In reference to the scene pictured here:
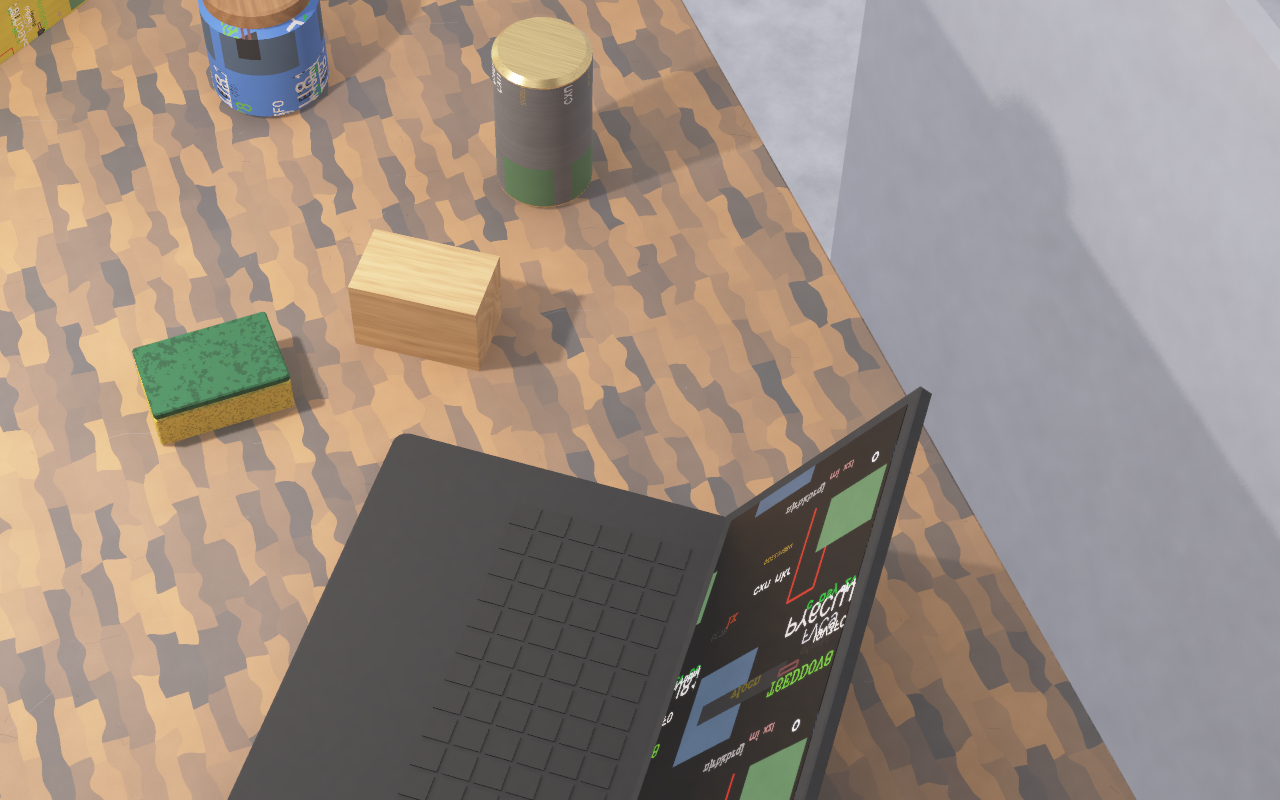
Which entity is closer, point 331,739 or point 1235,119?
point 331,739

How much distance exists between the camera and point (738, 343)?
4.707 feet

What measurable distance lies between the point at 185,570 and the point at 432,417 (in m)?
0.184

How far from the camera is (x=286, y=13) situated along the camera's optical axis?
1.478 m

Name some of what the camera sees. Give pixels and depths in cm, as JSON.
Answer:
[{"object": "can", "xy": [543, 111], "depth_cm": 142.3}, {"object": "block", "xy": [426, 299], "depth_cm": 137.8}]

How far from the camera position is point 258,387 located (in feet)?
4.481

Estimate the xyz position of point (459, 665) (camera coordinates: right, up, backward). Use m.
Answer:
(-0.105, -0.154, -1.271)

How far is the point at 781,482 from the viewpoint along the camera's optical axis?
1.289 metres

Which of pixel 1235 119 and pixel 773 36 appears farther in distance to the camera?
pixel 773 36

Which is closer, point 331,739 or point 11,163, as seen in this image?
point 331,739

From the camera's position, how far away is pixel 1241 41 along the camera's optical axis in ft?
4.860

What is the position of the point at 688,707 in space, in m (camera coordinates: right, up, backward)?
(0.027, -0.172, -1.222)

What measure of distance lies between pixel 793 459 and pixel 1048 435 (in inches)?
25.55

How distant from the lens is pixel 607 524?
4.373ft

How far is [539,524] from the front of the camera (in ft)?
4.369

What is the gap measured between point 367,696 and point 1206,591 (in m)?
0.791

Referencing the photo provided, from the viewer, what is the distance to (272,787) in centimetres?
122.3

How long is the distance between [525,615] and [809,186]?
4.423 feet
